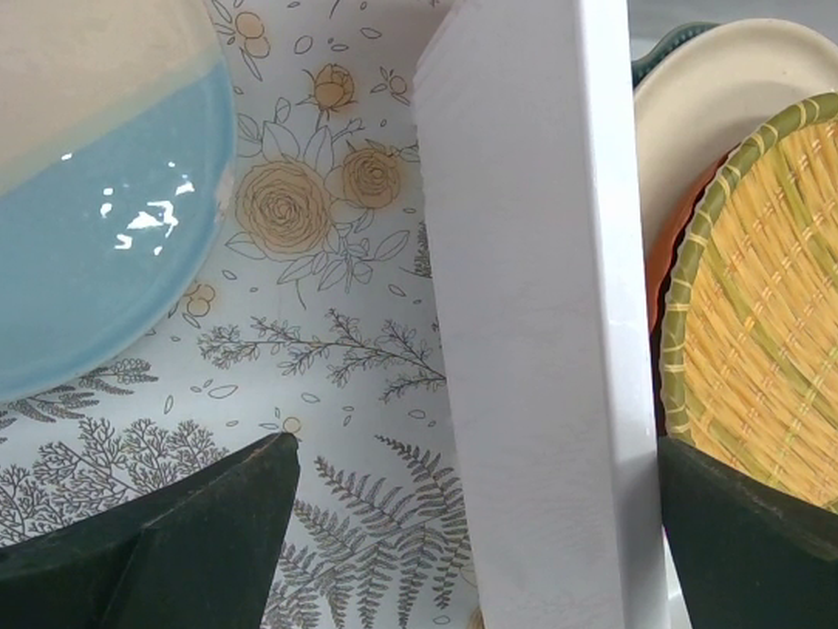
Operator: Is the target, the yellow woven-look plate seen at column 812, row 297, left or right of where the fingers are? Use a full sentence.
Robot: Horizontally, the yellow woven-look plate seen at column 812, row 297 is offset from the gripper to the right.
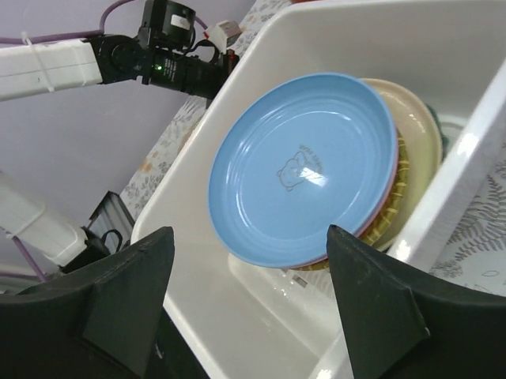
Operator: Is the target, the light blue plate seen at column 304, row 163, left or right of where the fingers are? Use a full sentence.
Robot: Horizontally, the light blue plate seen at column 304, row 163 is offset from the gripper to the right.
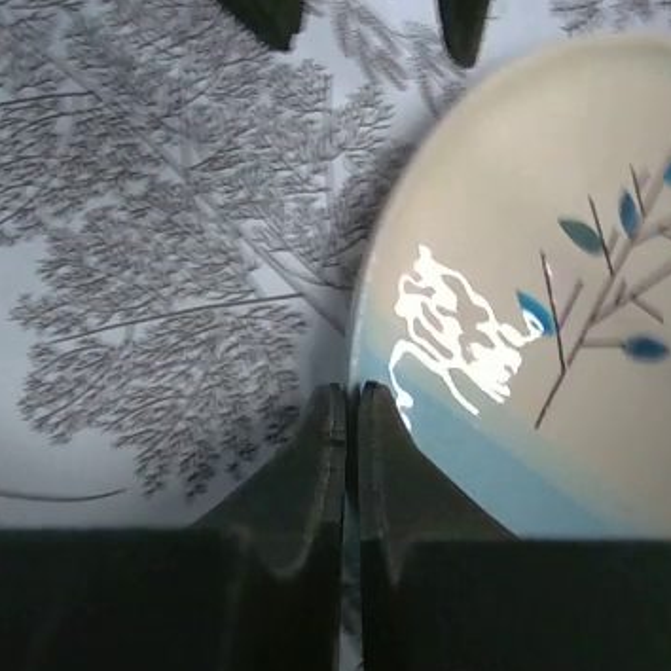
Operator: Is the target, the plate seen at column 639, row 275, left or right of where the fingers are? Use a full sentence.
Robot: Horizontally, the plate seen at column 639, row 275 is offset from the gripper to the right.
